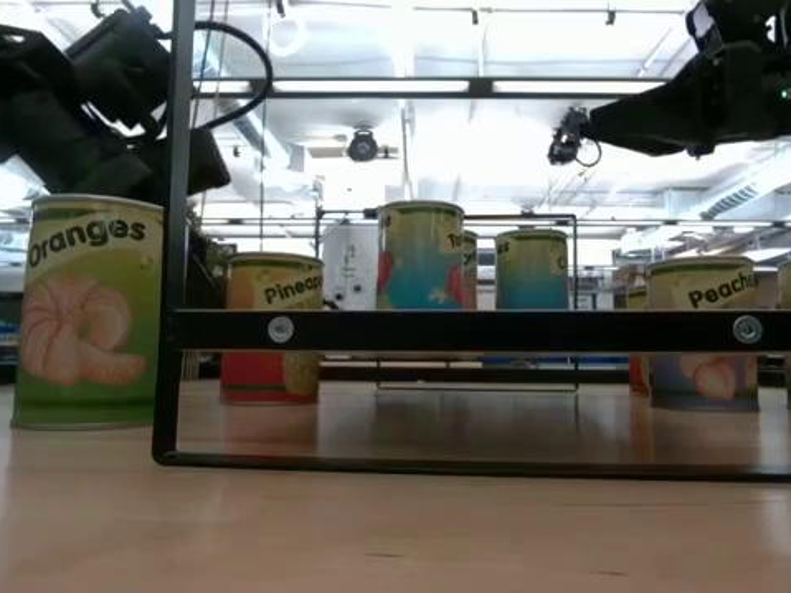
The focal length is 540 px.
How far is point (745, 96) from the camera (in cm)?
33.3
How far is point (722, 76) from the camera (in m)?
0.333
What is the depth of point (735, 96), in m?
0.334
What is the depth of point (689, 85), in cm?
36.8
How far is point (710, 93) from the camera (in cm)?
35.7
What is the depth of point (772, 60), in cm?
38.5
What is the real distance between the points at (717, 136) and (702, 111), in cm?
2.2
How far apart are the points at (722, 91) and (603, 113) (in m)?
0.081
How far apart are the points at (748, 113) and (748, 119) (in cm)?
0.4
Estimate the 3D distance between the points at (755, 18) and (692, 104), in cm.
8.9
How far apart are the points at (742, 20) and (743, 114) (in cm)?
8.6
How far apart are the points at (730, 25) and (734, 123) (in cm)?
10.0
